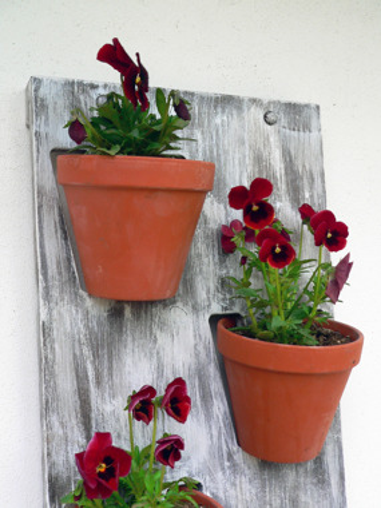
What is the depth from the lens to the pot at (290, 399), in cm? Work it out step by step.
Edge pixels: (217, 342), (363, 342)
Actual span across the line of sight ≈ 13.6 cm
Span in pixels = 363 − 217 = 146 px
Focal length ≈ 660 px
Depth = focal length × actual span / span in pixels = 660 × 13.6 / 146 = 61.5 cm
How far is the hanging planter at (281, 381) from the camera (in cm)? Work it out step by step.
Edge pixels: (217, 346), (363, 346)
Actual span across the line of sight ≈ 13.5 cm
Span in pixels = 363 − 217 = 146 px
Depth = focal length × actual span / span in pixels = 660 × 13.5 / 146 = 61.0 cm
